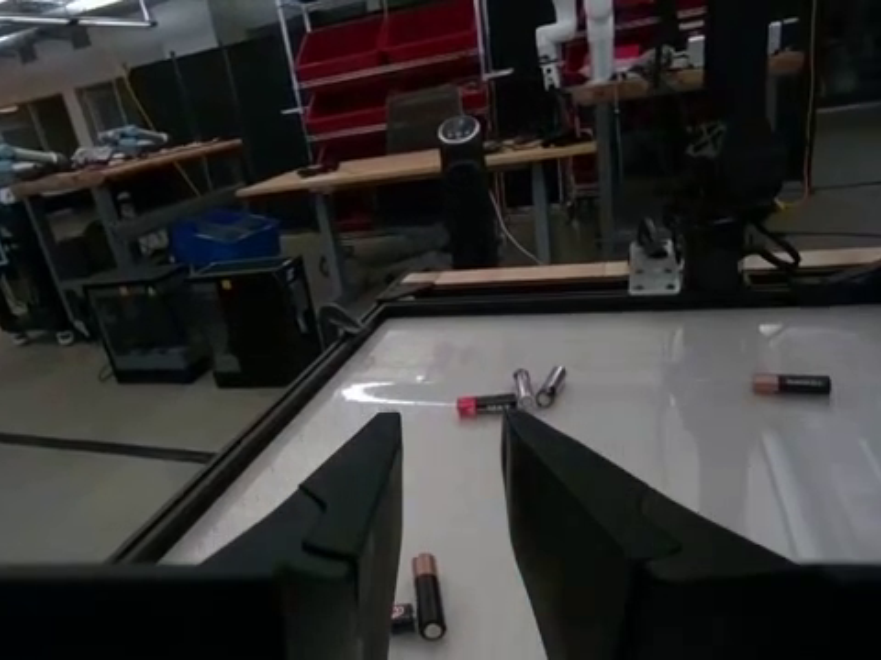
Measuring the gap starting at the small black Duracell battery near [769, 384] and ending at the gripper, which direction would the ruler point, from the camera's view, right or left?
left
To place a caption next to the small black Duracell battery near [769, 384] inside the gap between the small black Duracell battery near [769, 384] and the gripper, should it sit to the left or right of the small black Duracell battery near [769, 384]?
left
